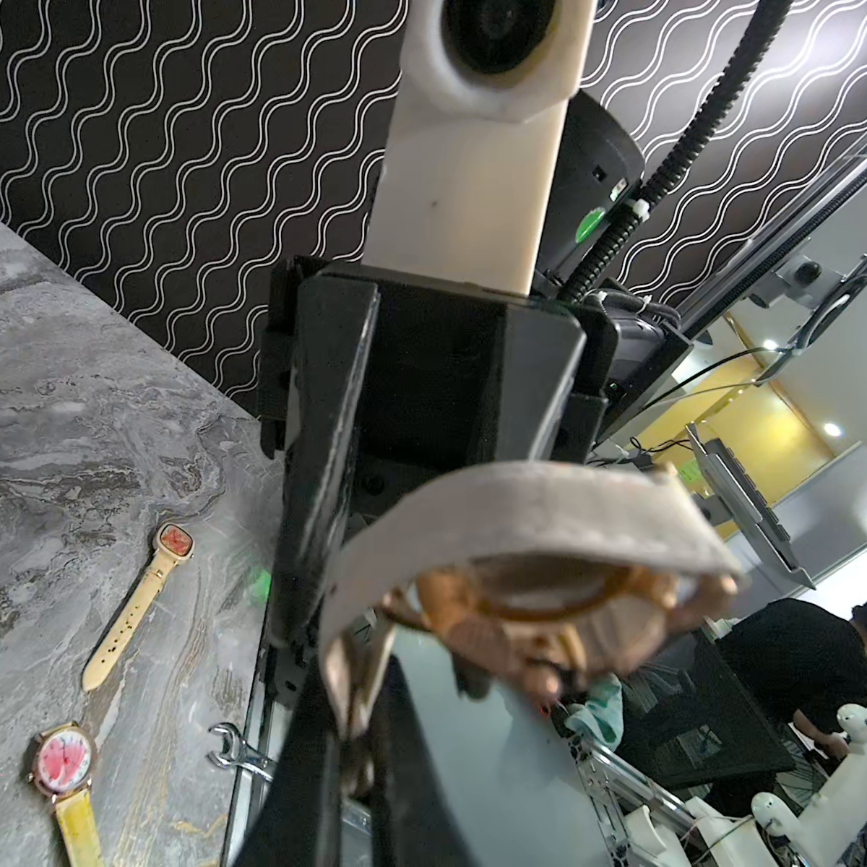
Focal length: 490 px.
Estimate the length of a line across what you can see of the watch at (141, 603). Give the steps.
Real size ≈ 13.7 cm
Edge pixels: (97, 687), (181, 529)
Size in the image = √((181 − 97)² + (687 − 529)²) = 179 px
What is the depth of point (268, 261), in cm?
66.2
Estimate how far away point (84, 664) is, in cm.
31.4
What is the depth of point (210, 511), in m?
0.501
